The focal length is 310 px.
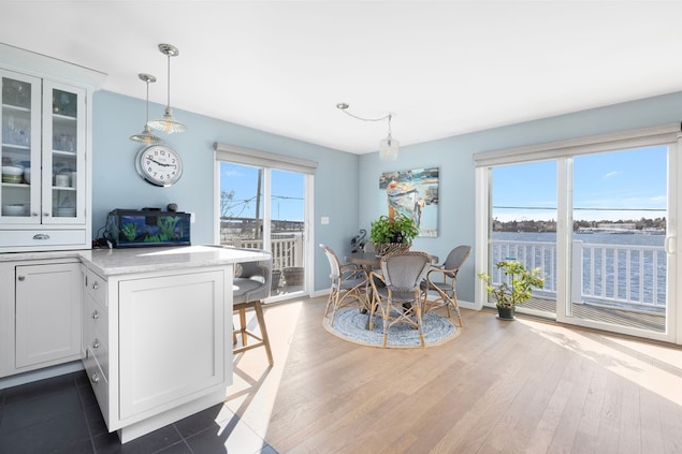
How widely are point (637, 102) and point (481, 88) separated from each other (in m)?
1.67

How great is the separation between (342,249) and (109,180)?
336 cm

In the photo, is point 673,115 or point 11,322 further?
point 673,115

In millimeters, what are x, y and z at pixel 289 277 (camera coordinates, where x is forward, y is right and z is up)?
(4646, -779, -762)

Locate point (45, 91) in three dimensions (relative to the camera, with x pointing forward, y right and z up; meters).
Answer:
(2.29, -2.20, 1.01)

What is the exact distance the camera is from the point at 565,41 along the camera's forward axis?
209 centimetres

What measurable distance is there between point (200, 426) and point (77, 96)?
8.59ft

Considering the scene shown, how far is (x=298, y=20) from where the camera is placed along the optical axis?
6.26 ft

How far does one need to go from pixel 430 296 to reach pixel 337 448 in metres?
3.33

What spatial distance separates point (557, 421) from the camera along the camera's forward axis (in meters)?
1.76

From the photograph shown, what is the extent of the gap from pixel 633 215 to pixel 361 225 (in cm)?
355

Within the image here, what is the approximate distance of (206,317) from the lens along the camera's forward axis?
5.89 feet

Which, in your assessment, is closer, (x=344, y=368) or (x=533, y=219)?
(x=344, y=368)

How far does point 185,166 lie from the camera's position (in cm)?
343

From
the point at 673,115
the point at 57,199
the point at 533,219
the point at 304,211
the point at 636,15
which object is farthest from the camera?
the point at 304,211

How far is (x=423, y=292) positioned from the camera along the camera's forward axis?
11.7 ft

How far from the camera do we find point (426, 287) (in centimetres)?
360

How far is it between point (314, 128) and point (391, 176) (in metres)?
1.65

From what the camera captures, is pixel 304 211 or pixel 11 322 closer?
pixel 11 322

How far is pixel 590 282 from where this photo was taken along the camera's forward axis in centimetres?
383

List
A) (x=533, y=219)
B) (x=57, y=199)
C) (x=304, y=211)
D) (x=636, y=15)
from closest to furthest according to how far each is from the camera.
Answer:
(x=636, y=15)
(x=57, y=199)
(x=533, y=219)
(x=304, y=211)

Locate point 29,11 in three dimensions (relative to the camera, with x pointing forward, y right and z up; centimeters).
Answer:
(182, -184, 128)

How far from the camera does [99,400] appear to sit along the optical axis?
1763 mm
